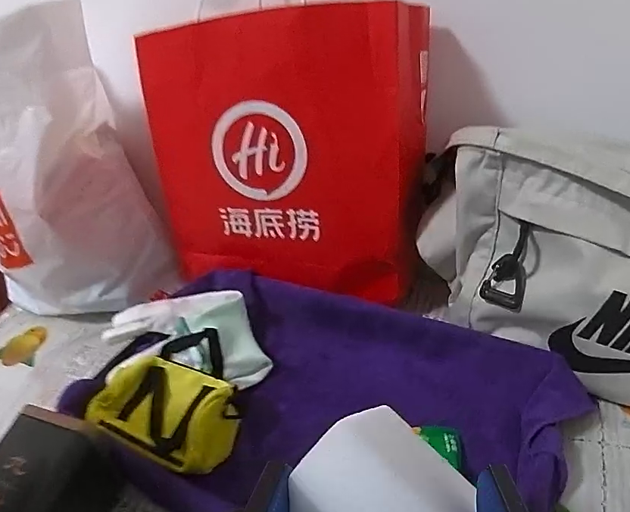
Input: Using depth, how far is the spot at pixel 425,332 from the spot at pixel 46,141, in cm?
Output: 37.2
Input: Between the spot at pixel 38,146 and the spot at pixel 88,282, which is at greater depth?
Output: spot at pixel 88,282
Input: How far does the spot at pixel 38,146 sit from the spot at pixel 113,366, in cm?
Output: 20.8
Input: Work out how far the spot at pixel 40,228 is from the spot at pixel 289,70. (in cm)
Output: 26.2
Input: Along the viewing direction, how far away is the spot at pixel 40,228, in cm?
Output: 38.7
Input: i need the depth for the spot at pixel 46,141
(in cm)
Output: 36.4
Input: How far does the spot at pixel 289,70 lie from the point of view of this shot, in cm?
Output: 33.7
